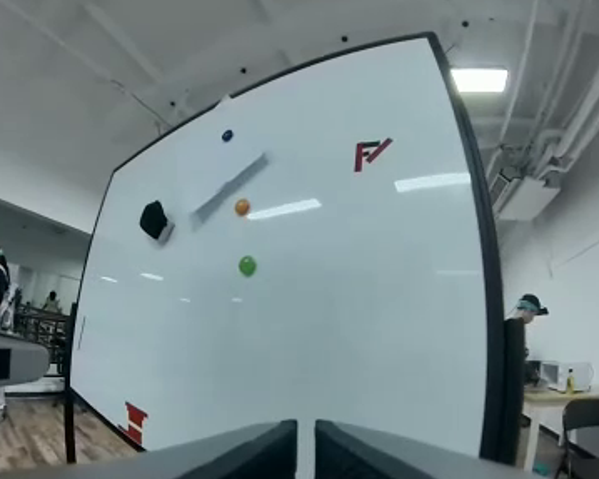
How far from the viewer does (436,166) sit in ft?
1.097

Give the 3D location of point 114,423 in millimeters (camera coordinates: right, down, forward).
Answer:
(-489, 444, 451)

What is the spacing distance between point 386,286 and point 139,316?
55.1 centimetres

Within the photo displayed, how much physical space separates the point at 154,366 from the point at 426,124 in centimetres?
67.1

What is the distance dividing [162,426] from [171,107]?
3.817 meters

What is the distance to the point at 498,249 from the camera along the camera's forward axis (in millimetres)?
254

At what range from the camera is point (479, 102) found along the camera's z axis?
2.300 meters

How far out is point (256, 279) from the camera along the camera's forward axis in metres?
0.395

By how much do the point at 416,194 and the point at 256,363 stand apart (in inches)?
13.01

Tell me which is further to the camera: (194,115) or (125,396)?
(194,115)

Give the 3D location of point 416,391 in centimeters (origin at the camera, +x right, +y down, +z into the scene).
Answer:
(13.3, 16.5, 23.2)

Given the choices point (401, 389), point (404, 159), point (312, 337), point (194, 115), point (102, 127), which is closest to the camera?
point (401, 389)

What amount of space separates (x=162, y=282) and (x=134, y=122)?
3829 millimetres

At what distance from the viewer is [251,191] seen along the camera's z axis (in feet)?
1.578

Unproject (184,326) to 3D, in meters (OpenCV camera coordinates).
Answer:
(-0.221, 0.158, 0.435)

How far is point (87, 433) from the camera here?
148.0cm

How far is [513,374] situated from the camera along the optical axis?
187 millimetres

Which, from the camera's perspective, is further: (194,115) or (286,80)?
(194,115)

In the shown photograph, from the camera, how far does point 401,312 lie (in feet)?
0.912

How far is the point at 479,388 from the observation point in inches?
8.04

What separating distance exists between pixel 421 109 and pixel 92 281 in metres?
1.046

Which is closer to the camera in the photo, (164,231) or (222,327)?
(222,327)

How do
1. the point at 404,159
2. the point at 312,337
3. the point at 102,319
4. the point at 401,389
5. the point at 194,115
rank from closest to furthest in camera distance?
1. the point at 401,389
2. the point at 312,337
3. the point at 404,159
4. the point at 102,319
5. the point at 194,115
